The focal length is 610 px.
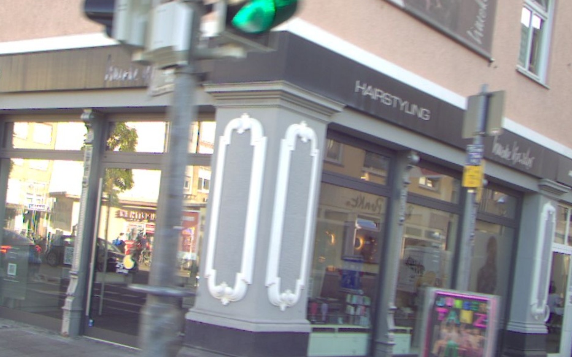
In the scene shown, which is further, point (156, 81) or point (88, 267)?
point (88, 267)

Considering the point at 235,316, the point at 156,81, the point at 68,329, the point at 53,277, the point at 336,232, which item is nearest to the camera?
the point at 156,81

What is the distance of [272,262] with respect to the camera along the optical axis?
669cm

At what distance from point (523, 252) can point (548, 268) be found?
2.03 feet

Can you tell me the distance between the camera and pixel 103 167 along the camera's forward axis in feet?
27.0

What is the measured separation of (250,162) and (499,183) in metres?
5.73

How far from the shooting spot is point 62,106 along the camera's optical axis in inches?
328

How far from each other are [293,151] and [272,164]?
30 centimetres

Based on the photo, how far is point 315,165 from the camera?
7.11 metres

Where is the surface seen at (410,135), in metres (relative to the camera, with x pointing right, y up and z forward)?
(1.67, 0.54, 8.52)

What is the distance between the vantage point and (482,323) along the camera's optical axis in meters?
5.85

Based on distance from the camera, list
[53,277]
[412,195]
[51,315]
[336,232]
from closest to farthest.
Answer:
[51,315], [412,195], [53,277], [336,232]

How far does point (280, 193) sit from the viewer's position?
6.80 meters

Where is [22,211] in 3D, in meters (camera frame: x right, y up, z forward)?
(-3.99, -0.47, 8.92)

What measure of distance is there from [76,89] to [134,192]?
8.95ft

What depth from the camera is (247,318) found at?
653 centimetres

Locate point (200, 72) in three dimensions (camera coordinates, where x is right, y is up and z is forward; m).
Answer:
(-0.36, 0.42, 2.57)

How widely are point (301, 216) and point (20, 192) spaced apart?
15.3 ft

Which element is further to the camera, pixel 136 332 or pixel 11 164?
pixel 11 164

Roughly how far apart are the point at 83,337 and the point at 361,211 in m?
5.77

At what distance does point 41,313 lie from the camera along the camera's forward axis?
9.81 meters

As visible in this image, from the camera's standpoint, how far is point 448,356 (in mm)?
5929

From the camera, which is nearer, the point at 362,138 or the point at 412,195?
the point at 362,138
